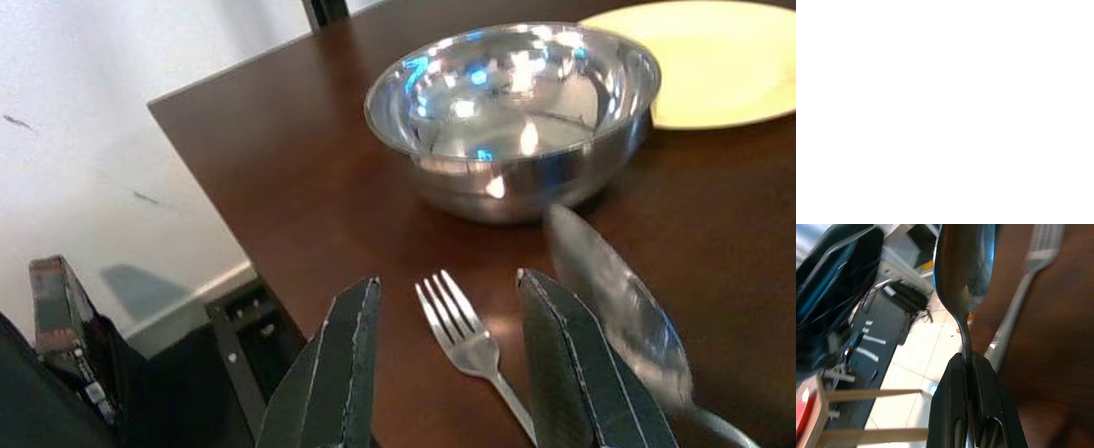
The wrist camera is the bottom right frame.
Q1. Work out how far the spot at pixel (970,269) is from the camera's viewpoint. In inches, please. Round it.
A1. 4 in.

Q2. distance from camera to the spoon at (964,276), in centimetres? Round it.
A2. 11 cm.

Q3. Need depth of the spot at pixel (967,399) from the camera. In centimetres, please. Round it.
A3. 7 cm.

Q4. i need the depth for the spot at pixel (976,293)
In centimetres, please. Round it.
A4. 11 cm.

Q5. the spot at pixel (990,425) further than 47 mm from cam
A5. Yes.

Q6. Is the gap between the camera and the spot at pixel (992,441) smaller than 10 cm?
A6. Yes.

